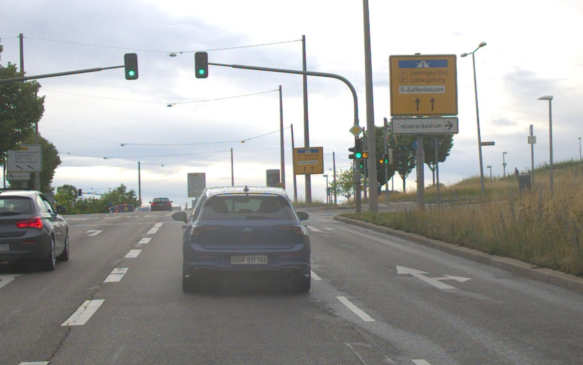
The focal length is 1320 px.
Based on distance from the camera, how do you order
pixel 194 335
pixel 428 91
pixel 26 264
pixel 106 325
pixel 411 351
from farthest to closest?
pixel 428 91 > pixel 26 264 > pixel 106 325 > pixel 194 335 > pixel 411 351

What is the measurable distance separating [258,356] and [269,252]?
5326mm

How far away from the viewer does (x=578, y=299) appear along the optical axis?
16986 mm

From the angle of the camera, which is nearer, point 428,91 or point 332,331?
point 332,331

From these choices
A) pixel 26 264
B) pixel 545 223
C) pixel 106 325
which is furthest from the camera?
pixel 545 223

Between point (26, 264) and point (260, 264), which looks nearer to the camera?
point (260, 264)

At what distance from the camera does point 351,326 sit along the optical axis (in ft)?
45.5

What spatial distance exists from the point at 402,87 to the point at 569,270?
19.8 metres

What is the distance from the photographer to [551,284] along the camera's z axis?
62.6 feet

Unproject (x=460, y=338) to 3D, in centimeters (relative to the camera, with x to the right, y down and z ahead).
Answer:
(164, 150, 1283)

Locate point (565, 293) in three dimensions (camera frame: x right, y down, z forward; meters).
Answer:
(3.64, 1.46, 17.64)

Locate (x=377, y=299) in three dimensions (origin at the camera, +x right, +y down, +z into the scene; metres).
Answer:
(1.11, 1.50, 17.02)

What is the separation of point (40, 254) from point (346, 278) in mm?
5095

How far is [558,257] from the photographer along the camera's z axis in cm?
2101

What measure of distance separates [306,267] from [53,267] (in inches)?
263

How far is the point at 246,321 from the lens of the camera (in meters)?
14.5

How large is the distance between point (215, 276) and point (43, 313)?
2.29 metres

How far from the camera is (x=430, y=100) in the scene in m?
39.2

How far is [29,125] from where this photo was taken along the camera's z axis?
60.6 metres

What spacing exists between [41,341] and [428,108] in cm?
2734

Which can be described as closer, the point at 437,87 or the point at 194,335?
the point at 194,335

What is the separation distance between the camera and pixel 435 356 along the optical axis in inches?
461

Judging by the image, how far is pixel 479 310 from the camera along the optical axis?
15465mm
